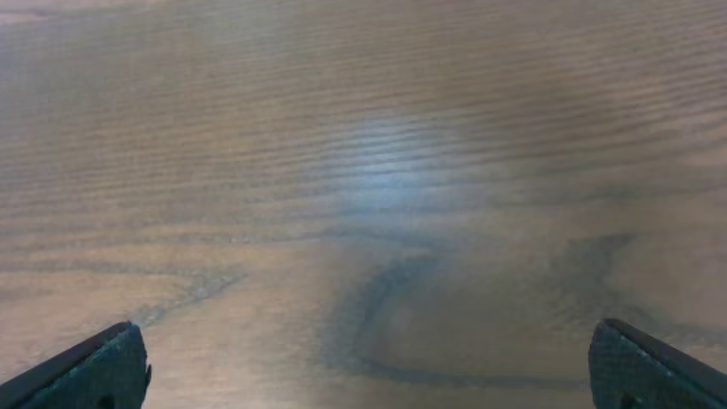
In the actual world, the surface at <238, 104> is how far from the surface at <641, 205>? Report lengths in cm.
19.2 cm
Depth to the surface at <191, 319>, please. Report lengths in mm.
188 mm
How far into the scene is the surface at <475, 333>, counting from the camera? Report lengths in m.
0.175 m
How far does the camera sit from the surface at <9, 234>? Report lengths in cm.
21.4 cm
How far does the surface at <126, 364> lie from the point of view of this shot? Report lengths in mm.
90 mm
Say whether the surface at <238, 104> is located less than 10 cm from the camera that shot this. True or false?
False
